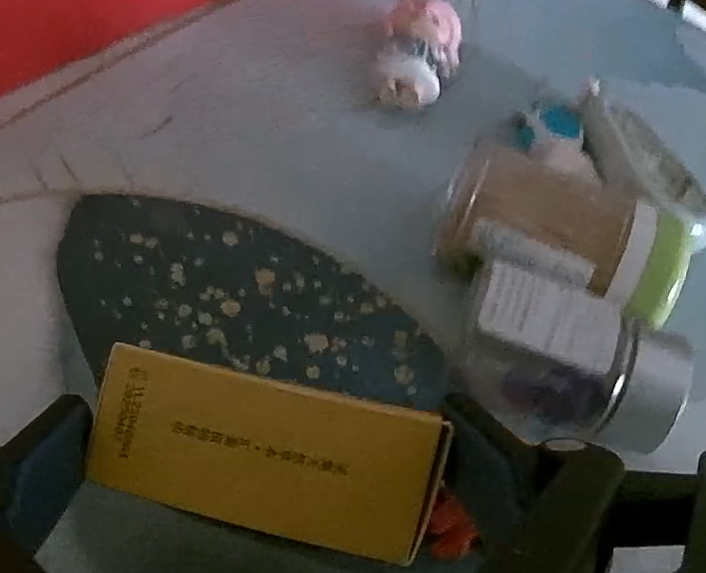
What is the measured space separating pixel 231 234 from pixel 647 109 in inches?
8.52

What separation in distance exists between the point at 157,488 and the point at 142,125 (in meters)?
0.177

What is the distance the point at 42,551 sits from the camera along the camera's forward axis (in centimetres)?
17.4

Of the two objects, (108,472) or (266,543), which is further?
(266,543)

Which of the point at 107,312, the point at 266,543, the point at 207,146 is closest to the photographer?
the point at 266,543

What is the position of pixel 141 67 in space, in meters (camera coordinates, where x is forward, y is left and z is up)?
(0.298, 0.089, 0.093)

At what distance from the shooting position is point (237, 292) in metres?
0.236

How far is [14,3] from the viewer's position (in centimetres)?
24.8

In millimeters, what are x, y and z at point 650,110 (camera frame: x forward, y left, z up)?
(339, -147, 83)

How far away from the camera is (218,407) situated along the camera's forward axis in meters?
0.143

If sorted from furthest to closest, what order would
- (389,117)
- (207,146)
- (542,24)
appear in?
(542,24) > (389,117) > (207,146)

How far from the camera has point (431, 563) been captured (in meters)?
0.190

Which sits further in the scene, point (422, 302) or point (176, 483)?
point (422, 302)

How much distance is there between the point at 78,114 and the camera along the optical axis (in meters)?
0.276

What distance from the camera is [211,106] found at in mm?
289

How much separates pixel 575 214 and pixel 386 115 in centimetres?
10.7

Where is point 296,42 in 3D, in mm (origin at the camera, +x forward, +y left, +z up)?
(325, 24, 110)

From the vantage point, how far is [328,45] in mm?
327

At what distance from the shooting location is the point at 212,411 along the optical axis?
0.143 meters

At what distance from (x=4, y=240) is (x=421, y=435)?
0.166 m

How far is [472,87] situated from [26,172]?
0.193 m

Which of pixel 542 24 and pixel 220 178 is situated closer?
pixel 220 178

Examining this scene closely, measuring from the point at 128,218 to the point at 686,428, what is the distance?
20.2 centimetres
